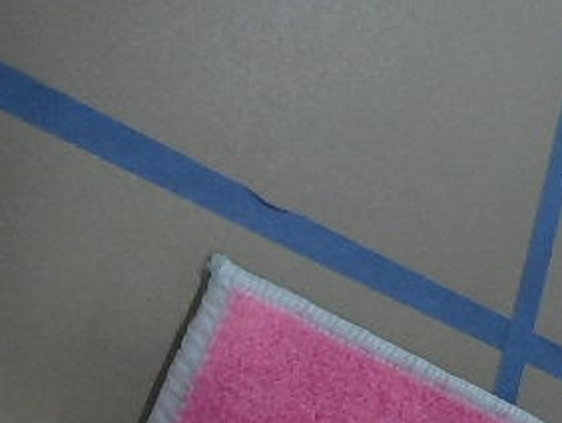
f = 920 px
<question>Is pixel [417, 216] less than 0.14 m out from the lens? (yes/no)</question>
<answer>no</answer>
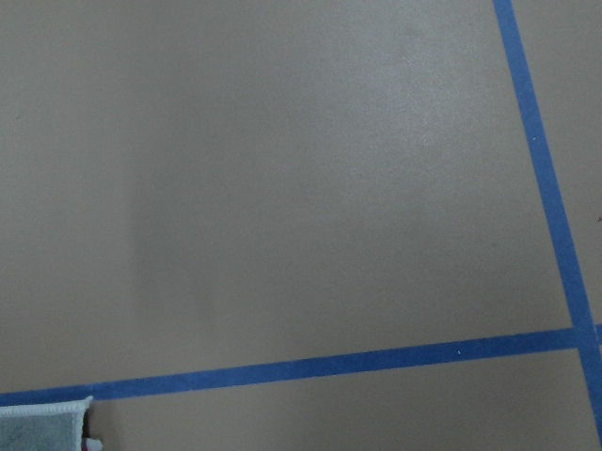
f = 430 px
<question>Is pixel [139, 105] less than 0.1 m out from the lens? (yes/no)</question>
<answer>no</answer>
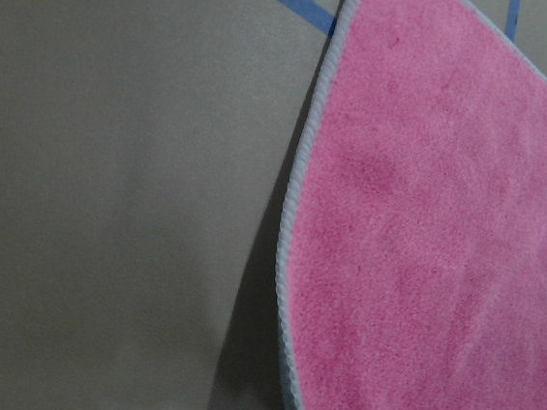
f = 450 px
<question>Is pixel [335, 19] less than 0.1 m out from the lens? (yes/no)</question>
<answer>no</answer>
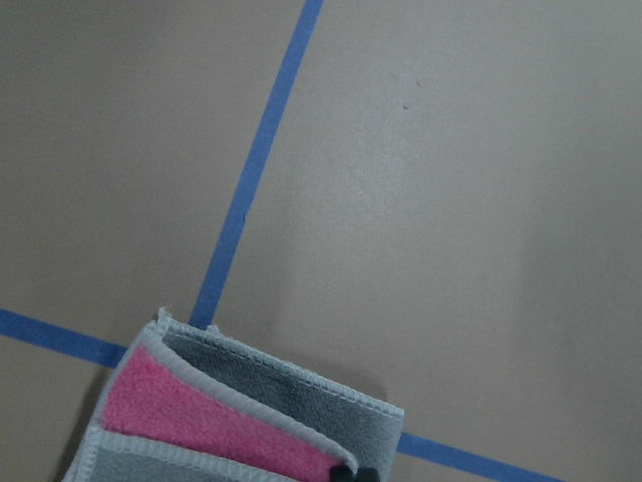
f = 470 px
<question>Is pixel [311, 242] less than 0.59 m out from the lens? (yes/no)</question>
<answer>yes</answer>
